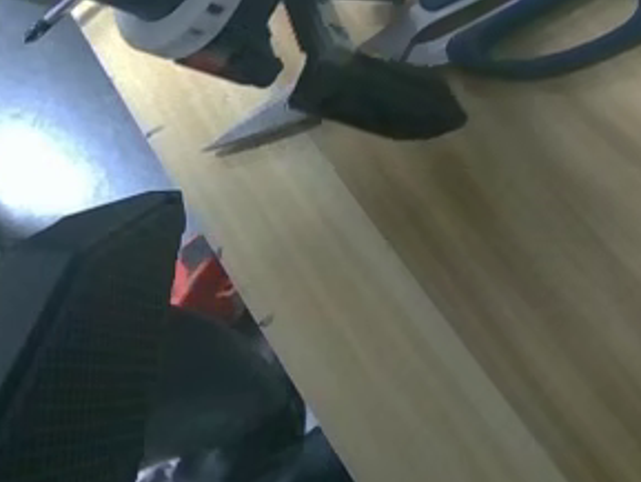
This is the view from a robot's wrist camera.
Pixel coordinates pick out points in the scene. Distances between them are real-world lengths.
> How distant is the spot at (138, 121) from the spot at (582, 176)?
In the real scene, the spot at (582, 176) and the spot at (138, 121) are separated by 17.8 centimetres, point to point.
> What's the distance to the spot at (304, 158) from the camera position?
The spot at (304, 158) sits 32.3 centimetres from the camera.
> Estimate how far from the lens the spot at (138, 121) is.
The camera is separated from the spot at (138, 121) by 35.6 centimetres.
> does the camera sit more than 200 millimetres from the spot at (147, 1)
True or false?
true
